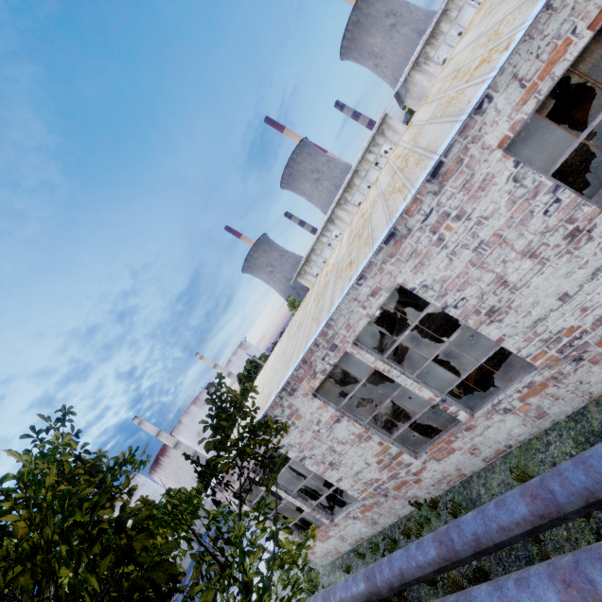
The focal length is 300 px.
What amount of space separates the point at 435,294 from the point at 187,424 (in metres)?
80.2

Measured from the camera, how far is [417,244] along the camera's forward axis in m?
5.40

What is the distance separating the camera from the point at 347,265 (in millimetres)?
7272

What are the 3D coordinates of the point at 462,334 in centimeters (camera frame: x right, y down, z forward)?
(594, 123, 1109)

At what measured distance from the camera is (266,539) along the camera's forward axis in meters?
5.29

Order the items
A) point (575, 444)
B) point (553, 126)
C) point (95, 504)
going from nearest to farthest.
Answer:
1. point (95, 504)
2. point (575, 444)
3. point (553, 126)

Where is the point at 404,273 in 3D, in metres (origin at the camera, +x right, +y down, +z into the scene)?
(1.96, -0.53, 5.69)

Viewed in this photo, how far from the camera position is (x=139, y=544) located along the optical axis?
475cm

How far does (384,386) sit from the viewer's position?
34.9 feet

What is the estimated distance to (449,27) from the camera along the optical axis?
20203 millimetres

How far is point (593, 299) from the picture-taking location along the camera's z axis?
499 centimetres

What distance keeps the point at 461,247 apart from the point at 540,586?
4698 millimetres

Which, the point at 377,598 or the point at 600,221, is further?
the point at 377,598

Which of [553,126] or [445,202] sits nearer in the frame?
[445,202]

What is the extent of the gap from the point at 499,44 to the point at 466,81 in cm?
79

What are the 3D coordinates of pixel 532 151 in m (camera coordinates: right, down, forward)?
(9.96, -6.40, 12.96)

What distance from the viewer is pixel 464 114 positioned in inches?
174

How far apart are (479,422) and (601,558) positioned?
3.33 m

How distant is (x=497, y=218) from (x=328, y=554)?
12072mm

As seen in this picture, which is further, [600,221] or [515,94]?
[600,221]

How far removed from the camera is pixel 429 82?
21706mm

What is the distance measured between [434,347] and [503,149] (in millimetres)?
9307

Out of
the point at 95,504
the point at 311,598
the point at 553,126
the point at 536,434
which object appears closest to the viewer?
the point at 95,504
